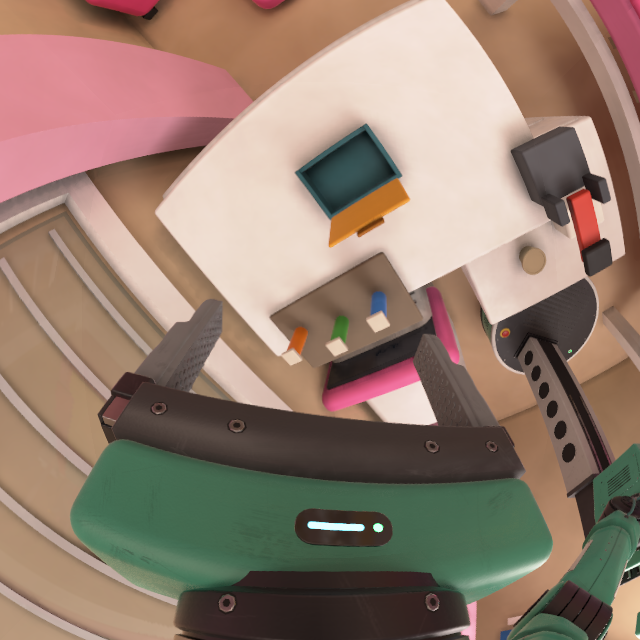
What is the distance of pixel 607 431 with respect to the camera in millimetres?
1139

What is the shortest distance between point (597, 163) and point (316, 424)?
946 mm

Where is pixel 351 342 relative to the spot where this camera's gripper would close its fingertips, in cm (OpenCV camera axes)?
(6.5, 4.1, 47.5)

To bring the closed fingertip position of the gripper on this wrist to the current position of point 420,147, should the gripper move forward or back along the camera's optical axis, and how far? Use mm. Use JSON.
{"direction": "forward", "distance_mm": 251}

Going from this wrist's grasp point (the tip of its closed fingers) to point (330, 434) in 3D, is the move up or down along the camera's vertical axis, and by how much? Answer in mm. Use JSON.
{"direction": "down", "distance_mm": 21}

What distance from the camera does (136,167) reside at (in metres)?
0.62

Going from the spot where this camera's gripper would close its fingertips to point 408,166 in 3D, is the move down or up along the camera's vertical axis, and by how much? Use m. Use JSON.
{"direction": "up", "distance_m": 0.258}

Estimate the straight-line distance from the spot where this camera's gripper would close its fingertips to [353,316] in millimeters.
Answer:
444

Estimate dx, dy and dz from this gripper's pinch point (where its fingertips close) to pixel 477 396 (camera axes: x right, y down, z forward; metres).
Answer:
(0.066, 0.026, -0.049)

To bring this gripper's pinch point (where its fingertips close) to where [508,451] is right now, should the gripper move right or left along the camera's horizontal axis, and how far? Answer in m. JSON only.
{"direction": "right", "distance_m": 0.054}

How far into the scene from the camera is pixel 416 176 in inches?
17.49

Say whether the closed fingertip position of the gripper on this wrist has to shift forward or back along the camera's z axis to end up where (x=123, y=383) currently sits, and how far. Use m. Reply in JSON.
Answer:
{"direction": "back", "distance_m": 0.083}

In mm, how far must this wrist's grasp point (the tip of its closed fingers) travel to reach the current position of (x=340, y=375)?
755

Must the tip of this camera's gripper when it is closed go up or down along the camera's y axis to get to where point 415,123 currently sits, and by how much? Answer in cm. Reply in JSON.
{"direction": "up", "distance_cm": 31.9}

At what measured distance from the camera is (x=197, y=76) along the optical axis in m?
0.68

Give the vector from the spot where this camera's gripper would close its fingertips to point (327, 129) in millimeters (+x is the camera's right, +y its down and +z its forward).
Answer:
(11, -317, 262)

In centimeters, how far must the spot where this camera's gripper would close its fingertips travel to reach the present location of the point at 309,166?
37.4

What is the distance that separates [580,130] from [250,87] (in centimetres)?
120.5

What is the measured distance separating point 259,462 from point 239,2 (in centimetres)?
159.0

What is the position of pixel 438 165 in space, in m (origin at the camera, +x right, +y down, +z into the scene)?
(0.194, -0.252, 0.426)
